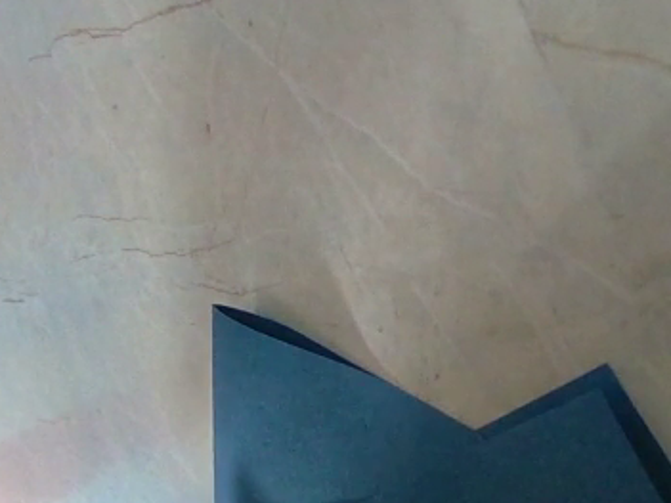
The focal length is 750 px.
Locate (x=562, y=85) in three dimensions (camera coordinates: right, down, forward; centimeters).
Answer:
(2.0, -1.4, 6.4)

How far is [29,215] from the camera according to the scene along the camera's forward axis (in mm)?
144

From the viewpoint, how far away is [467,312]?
7.7 cm

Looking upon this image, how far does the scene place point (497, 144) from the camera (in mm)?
70

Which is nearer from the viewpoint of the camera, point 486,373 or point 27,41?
point 486,373

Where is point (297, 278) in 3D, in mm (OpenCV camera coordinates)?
(-5, 3, 95)

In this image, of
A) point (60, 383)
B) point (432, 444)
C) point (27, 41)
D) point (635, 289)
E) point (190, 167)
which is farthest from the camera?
point (60, 383)

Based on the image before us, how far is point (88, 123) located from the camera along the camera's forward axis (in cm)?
12.0

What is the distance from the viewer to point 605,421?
0.220 ft

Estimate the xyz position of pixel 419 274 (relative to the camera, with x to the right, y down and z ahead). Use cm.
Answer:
(0.9, 0.3, 8.1)

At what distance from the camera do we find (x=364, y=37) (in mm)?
78

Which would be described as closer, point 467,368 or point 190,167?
point 467,368

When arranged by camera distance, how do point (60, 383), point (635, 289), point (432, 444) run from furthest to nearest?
point (60, 383), point (432, 444), point (635, 289)

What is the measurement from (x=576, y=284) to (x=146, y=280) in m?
0.074

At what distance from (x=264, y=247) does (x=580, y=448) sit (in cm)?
4.8

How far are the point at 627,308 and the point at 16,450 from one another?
0.163m

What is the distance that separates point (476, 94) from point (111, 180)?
0.068 meters

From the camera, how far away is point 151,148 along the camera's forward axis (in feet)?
0.361

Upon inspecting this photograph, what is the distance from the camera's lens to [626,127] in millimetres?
61

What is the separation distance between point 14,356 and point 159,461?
51 millimetres

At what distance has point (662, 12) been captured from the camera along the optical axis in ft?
0.186

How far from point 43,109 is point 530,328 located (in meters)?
0.092
